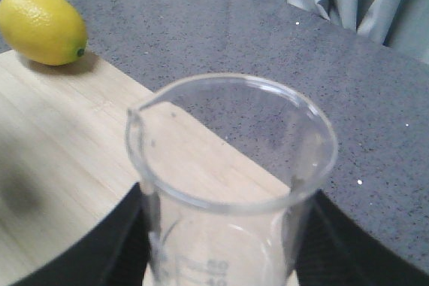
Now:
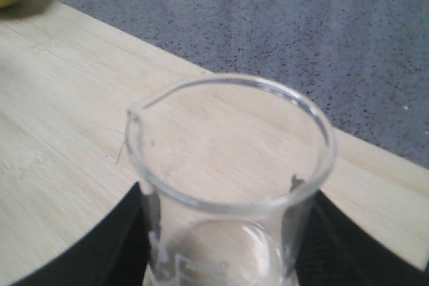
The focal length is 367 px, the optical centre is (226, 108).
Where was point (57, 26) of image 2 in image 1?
[107, 87]
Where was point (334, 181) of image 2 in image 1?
hidden
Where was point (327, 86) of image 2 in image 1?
hidden
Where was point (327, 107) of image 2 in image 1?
hidden
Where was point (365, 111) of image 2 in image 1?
[332, 181]
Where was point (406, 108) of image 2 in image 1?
[359, 181]
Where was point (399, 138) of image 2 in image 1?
[353, 206]
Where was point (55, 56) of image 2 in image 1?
[112, 118]
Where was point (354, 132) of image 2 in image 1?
hidden
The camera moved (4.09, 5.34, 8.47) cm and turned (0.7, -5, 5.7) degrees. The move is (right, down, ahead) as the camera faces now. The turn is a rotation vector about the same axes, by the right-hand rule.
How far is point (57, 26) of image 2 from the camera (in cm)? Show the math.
Same point in image 1: (107, 87)
Lens distortion: small
Without the rotation = (107, 87) rotated by (-0.7, 5, -5.7) degrees = (140, 102)
Disparity in x = 140 − 57 = 83 px
Pixels from centre = 140 − 226 = -86 px
Depth = (focal length × move right − pixels from centre × move ahead) / disparity = (367 × 4.09 − (-86) × 8.47) / 83 = (1501.03 − (-728.42)) / 83 = 2229.45 / 83 = 26.9 cm
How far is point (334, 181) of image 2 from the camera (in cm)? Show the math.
Same point in image 1: hidden, so can't triangulate
Estimated depth ≈ 15.1 cm
